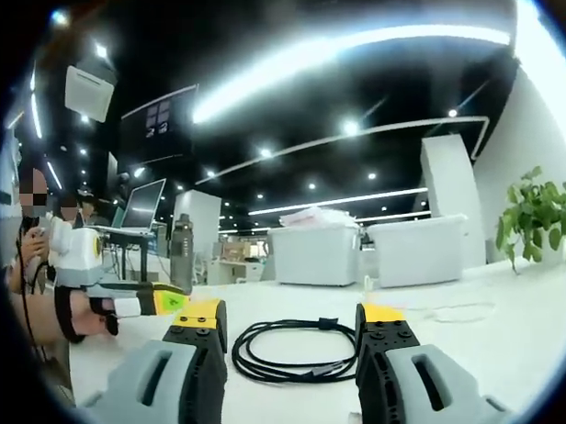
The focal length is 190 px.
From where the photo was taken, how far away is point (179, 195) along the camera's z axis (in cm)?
508.8

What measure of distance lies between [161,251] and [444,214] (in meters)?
6.331

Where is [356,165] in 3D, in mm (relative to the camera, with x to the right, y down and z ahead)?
(1653, -1060, 4118)

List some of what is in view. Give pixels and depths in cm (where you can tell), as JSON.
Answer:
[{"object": "cable", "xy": [296, 350]}, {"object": "small connector", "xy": [327, 324], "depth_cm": 27.6}]

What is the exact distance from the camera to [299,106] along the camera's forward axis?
8.882 feet

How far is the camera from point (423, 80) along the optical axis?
5.472 ft

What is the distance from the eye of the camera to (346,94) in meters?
2.325

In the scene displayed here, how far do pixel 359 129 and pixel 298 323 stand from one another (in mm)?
3076

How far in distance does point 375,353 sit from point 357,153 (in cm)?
418.3

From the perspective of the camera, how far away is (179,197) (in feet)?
16.573

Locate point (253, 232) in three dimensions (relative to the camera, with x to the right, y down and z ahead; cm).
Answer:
(-88.8, 61.4, 572.5)

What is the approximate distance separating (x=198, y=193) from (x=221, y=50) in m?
4.100

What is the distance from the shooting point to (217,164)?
4.356 m

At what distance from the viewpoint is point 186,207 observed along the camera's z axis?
4.829m

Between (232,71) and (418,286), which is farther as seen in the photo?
(232,71)

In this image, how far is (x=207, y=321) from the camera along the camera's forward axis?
3.20 inches

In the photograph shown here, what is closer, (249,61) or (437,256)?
(437,256)

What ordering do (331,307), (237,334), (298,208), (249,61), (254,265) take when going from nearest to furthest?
(237,334)
(331,307)
(249,61)
(254,265)
(298,208)
